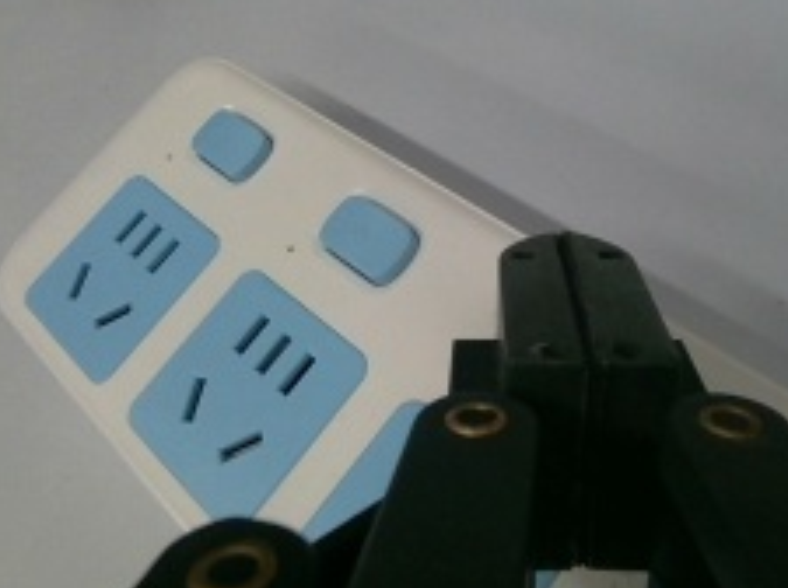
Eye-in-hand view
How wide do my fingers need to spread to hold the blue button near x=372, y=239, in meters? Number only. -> 0.011
